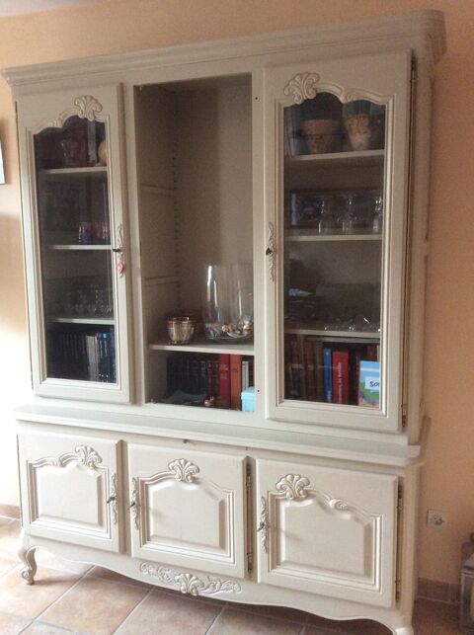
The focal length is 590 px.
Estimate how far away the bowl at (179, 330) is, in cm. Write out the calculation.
Opposite edges: (181, 317), (181, 345)
Physical size ≈ 11.3 cm
Size in pixels = 345 − 317 = 28 px
Distance = focal length × physical size / size in pixels = 590 × 11.3 / 28 = 238.1 cm
